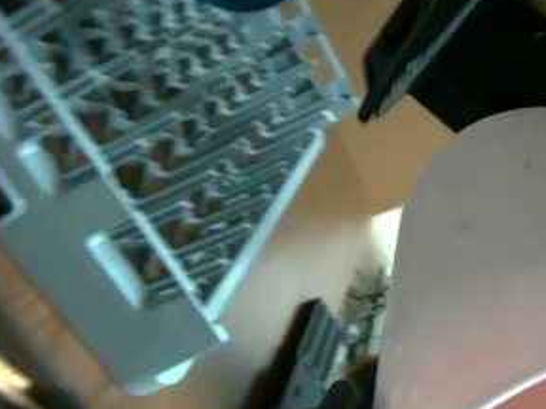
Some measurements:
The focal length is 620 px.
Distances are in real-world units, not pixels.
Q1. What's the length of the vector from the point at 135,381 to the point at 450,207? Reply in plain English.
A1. Measured point to point, the point at 135,381 and the point at 450,207 are 42.2 centimetres apart.

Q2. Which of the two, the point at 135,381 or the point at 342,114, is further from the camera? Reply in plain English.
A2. When the point at 135,381 and the point at 342,114 are compared by camera distance, the farther is the point at 342,114.

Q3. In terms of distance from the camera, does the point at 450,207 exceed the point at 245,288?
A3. No.

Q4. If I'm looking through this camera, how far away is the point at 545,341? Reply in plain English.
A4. In this image, the depth of the point at 545,341 is roughly 5.8 centimetres.

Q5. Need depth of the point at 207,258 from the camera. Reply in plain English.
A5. Seen from the camera, the point at 207,258 lies at a depth of 57.1 centimetres.

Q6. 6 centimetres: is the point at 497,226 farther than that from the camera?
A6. Yes.

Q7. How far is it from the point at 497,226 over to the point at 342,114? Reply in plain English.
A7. Taking depth into account, the point at 497,226 and the point at 342,114 are 76.2 centimetres apart.

